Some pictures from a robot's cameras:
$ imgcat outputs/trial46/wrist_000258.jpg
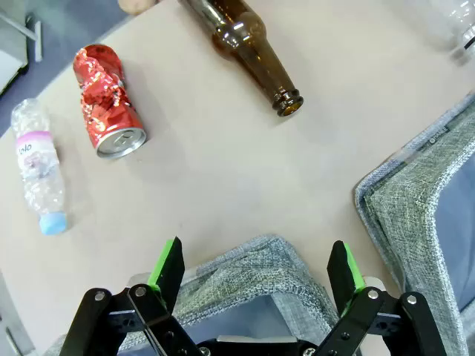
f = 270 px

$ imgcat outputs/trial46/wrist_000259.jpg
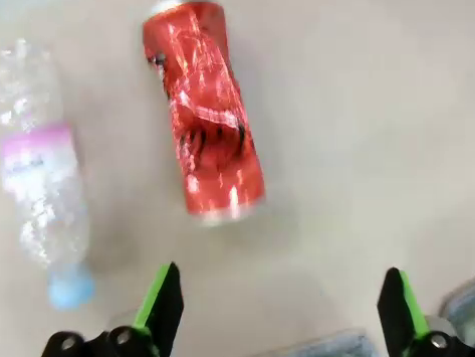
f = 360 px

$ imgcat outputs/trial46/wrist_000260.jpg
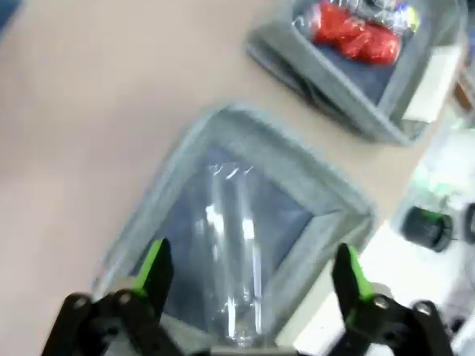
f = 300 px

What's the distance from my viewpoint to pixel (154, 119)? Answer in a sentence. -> Looking through the camera, pixel (154, 119) is about 326 mm away.
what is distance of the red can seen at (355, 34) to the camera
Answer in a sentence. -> The distance from the camera to the red can seen at (355, 34) is 316 mm.
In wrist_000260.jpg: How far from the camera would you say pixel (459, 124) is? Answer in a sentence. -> Pixel (459, 124) appears at a camera distance of 527 mm.
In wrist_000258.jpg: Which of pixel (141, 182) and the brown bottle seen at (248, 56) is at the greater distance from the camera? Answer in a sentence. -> Ranking pixel (141, 182) and the brown bottle seen at (248, 56) by depth, the farther comes out as pixel (141, 182).
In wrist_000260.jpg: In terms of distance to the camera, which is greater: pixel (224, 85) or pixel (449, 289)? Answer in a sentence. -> As for pixel (224, 85) and pixel (449, 289), the farther away is pixel (449, 289).
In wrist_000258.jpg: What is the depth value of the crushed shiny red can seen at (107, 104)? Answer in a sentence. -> The estimated depth of the crushed shiny red can seen at (107, 104) from the camera is 226 mm.
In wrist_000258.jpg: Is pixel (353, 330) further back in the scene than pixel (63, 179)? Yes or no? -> No.
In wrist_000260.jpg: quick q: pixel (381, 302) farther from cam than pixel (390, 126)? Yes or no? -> No.
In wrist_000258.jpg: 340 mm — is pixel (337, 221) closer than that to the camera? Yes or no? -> Yes.
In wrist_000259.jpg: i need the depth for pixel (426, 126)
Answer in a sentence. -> Relative to the camera, pixel (426, 126) sits at a depth of 257 mm.
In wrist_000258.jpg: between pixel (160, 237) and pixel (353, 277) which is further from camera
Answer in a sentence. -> For pixel (160, 237) versus pixel (353, 277), the deeper object is pixel (160, 237).
